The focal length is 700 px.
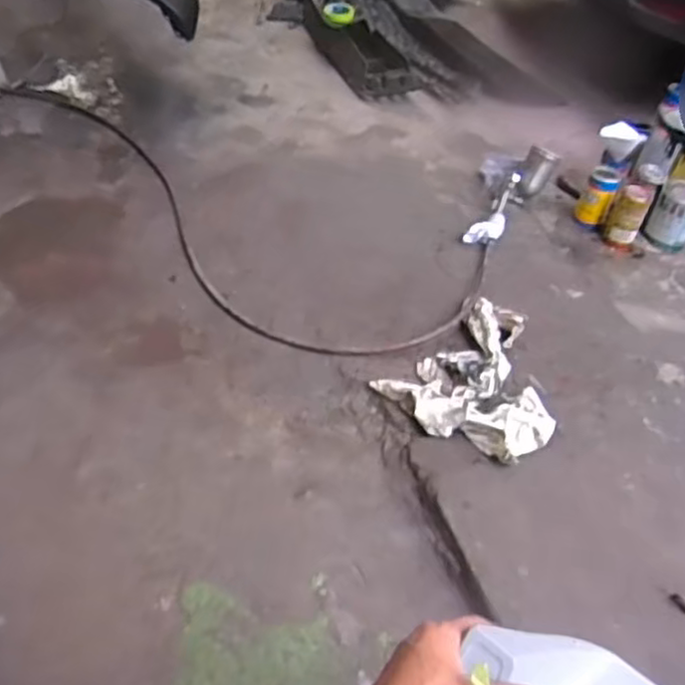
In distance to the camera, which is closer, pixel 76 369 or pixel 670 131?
pixel 76 369

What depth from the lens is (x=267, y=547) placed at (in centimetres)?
102.4

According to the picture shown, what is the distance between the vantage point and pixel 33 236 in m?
1.505

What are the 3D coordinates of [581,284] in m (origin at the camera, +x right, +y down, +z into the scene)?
(0.505, -0.123, 1.477)

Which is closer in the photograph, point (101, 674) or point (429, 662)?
point (429, 662)

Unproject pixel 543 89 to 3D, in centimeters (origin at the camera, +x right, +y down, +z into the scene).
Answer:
(60.0, -75.8, 209.2)

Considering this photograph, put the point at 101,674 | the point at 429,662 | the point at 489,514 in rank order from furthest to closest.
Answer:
the point at 489,514, the point at 101,674, the point at 429,662

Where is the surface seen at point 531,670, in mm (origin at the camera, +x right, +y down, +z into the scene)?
(137, 238, 507)

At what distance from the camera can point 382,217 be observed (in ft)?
5.382

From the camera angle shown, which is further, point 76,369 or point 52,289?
point 52,289

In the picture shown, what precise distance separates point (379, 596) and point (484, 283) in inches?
27.99

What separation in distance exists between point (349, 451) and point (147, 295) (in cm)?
55.4

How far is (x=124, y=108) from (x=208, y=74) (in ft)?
1.025

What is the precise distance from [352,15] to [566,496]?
1676 mm

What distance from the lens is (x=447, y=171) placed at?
1.807 meters

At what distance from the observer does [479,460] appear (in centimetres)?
110.0

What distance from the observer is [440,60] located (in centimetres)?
218.1

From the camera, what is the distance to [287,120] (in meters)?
1.938

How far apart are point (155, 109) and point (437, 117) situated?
80.2 centimetres

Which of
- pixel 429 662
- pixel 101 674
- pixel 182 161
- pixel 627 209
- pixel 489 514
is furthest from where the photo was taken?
pixel 182 161

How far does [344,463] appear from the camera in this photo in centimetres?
114.3

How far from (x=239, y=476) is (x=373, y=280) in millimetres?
569

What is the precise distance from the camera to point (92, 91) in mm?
2000
